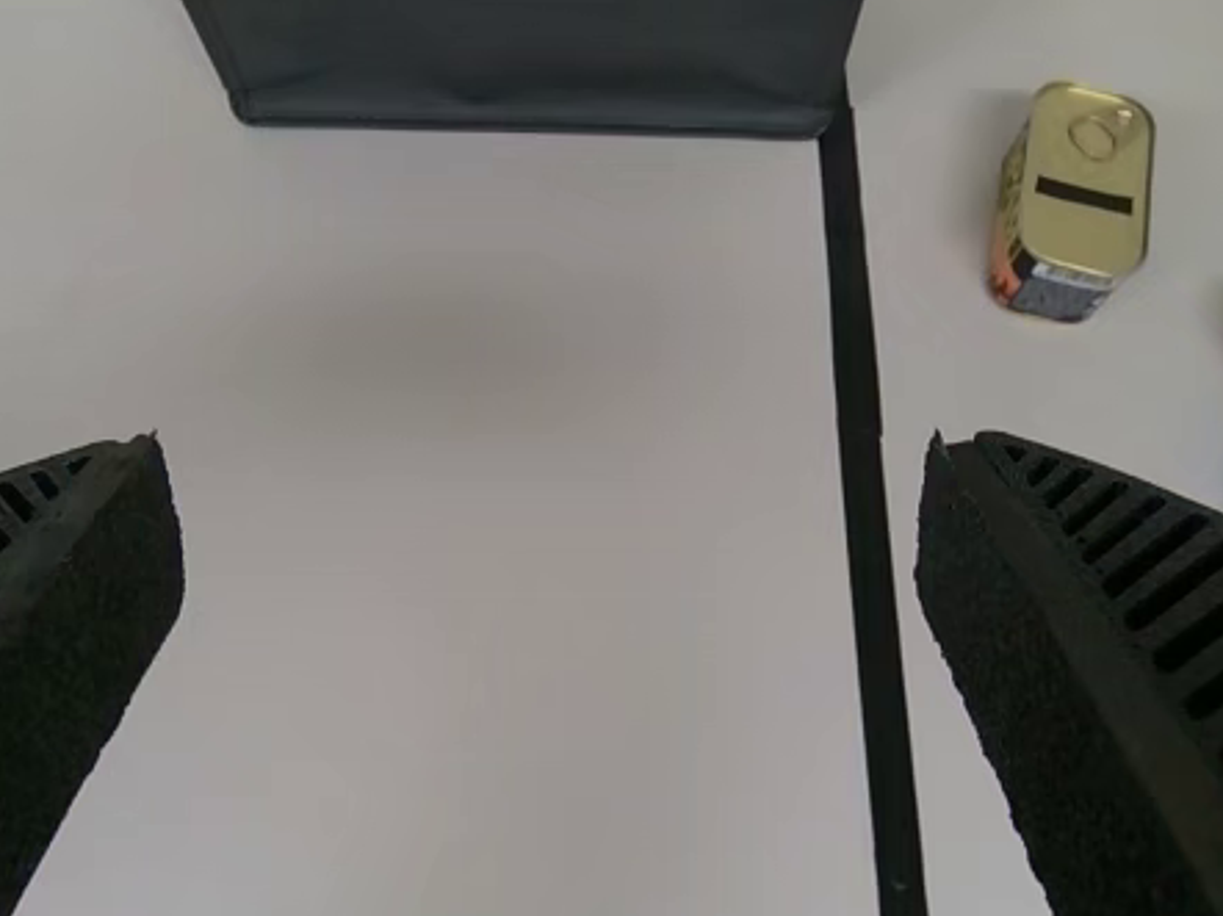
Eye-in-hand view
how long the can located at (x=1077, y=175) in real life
0.107 m.
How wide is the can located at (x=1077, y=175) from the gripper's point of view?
0.062 m.
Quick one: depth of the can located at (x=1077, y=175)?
0.475 m.
